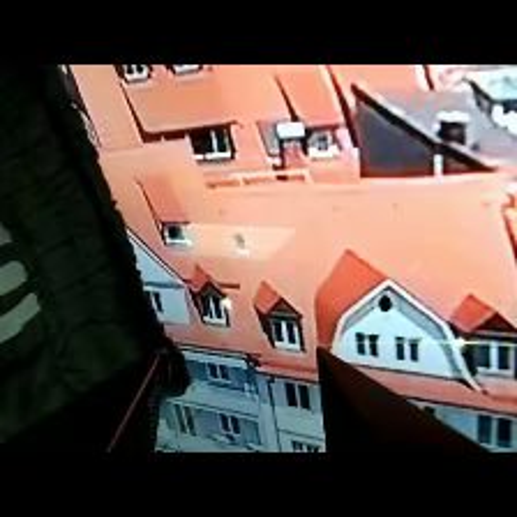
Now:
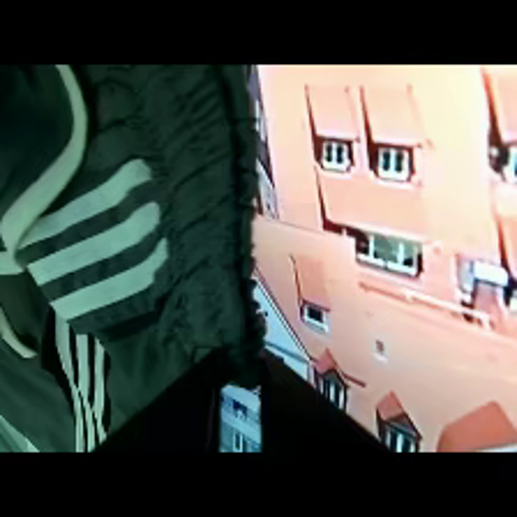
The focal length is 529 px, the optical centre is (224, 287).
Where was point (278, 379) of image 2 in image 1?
on the gripper
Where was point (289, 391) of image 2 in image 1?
on the gripper
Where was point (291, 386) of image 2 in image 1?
on the gripper
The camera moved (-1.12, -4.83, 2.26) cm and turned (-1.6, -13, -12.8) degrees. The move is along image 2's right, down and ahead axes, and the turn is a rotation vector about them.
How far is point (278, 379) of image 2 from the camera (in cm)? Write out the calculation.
Match in image 1: it moves with the camera, so can't triangulate
Depth ≈ 14.1 cm
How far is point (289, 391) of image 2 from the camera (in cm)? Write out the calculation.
Match in image 1: it moves with the camera, so can't triangulate
Depth ≈ 13.4 cm
